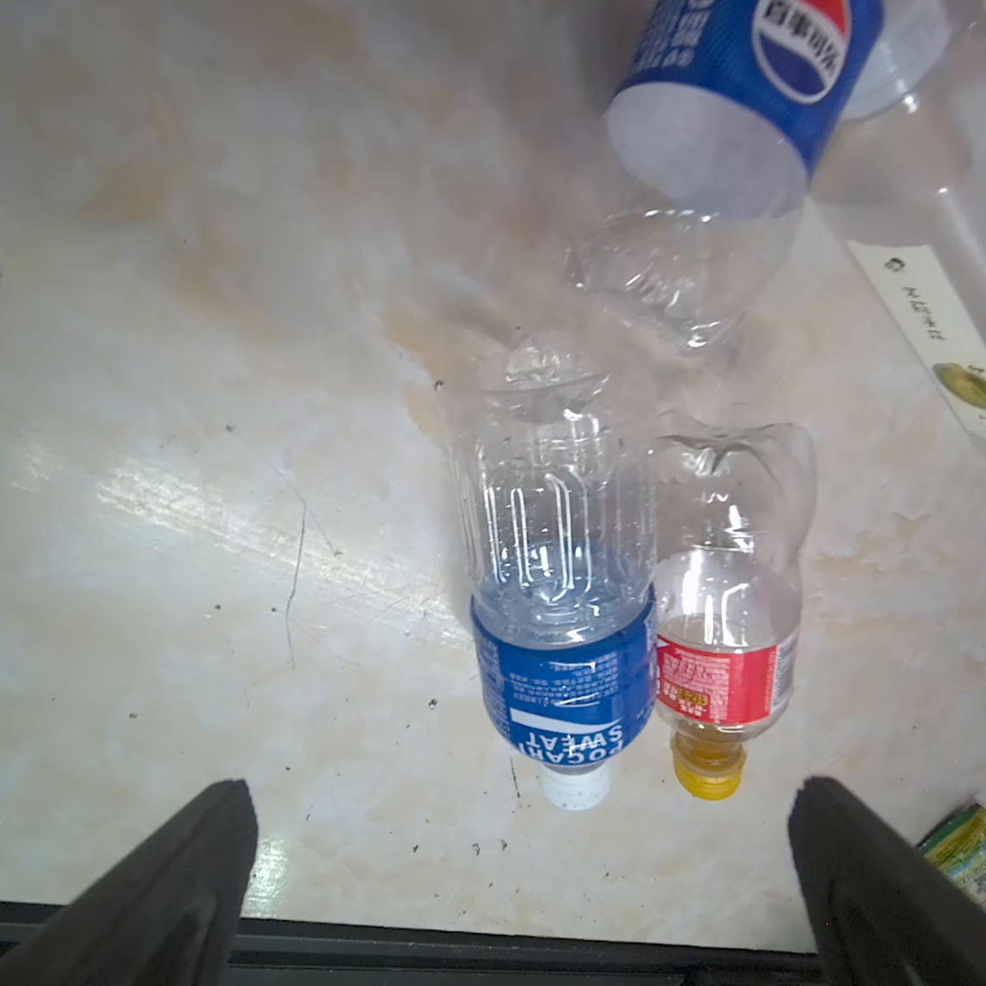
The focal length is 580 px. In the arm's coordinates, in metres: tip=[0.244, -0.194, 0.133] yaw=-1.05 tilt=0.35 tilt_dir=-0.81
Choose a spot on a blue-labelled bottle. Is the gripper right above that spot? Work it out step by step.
Blue-labelled bottle: pixel (574, 605)
Where the gripper would land: (394, 510)
Gap right in the picture ≈ 0.043 m
Gap up in the picture ≈ -0.011 m
Picture right, in the arm's axes = (cos(yaw), sin(yaw)) = (cos(-1.05), sin(-1.05)) = (0.498, -0.867)
Picture up, in the arm's axes = (-sin(yaw), cos(yaw)) = (0.867, 0.498)
Move = gap right × picture right + gap up × picture up = 0.043 × (0.498, -0.867) + (-0.011) × (0.867, 0.498) = (0.012, -0.043) m
New position = tip + move = (0.244, -0.194) + (0.012, -0.043) = (0.256, -0.237) m
Distance to move = √(0.012² + (-0.043)²) = 0.045 m
Lined up (within 0.02 m)? 0.045 ≥ 0.02, so no
